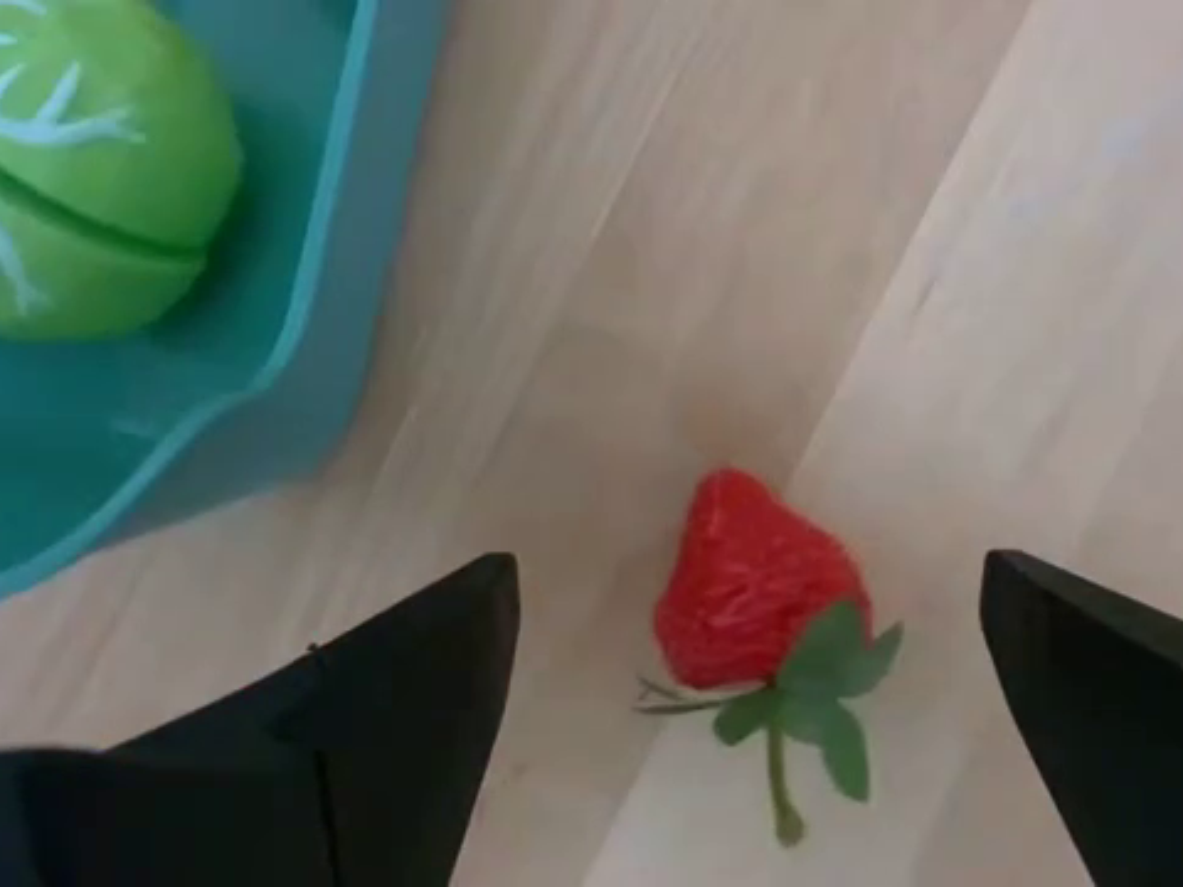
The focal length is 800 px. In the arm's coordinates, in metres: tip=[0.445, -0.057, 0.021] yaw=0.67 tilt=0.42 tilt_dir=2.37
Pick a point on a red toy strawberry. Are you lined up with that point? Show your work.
Red toy strawberry: pixel (762, 607)
Spot straight below the gripper: (749, 584)
Offset right in the picture ≈ 0.001 m
Offset up in the picture ≈ -0.003 m
Picture right, in the arm's axes = (cos(yaw), sin(yaw)) = (cos(0.67), sin(0.67)) = (0.784, 0.621)
Picture up, in the arm's axes = (-sin(yaw), cos(yaw)) = (-0.621, 0.784)
Move = offset right × picture right + offset up × picture up = 0.001 × (0.784, 0.621) + (-0.003) × (-0.621, 0.784) = (0.003, -0.002) m
Target = tip + move = (0.445, -0.057) + (0.003, -0.002) = (0.448, -0.059) m
Length of the move = √(0.003² + (-0.002)²) = 0.004 m
Lined up (within 0.02 m)? 0.004 < 0.02, so yes
